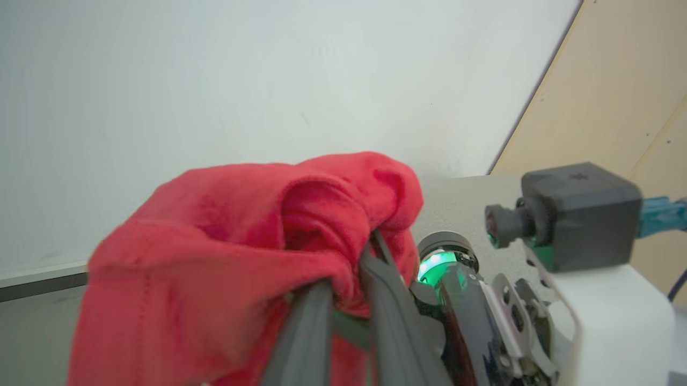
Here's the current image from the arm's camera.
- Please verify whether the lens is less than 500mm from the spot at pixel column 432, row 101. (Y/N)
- N
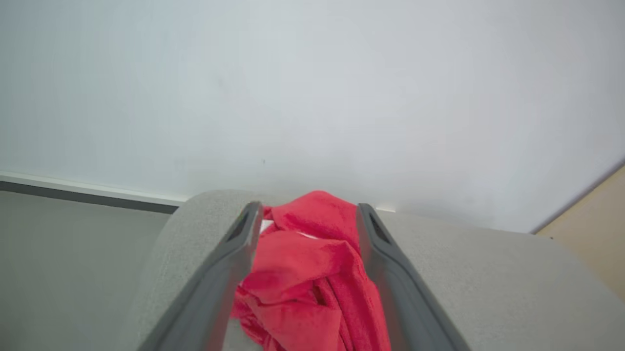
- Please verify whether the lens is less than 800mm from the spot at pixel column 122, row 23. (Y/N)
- Y
